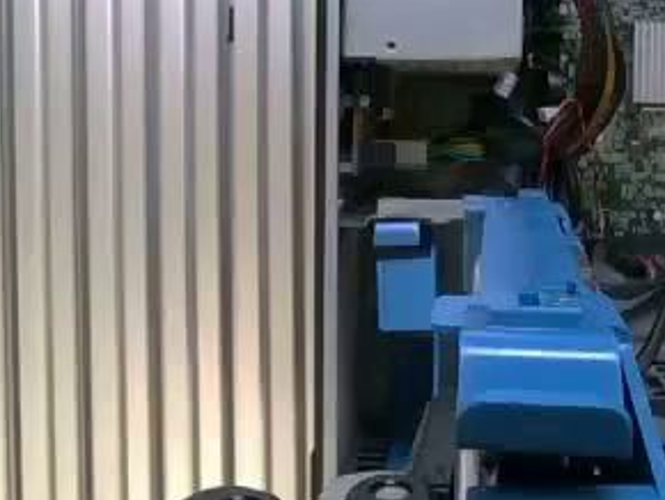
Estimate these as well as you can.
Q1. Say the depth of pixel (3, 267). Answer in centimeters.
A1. Approximately 51.2 centimeters.

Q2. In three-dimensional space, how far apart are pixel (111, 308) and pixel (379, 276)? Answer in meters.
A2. 0.221 meters or so.

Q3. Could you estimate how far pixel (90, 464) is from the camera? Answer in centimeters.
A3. Estimated at 51.9 centimeters.

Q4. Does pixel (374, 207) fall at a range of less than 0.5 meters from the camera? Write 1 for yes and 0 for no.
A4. 1

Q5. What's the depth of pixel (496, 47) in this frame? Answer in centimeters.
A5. 30.7 centimeters.

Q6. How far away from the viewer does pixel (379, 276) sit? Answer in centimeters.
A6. Looks like 33.2 centimeters.

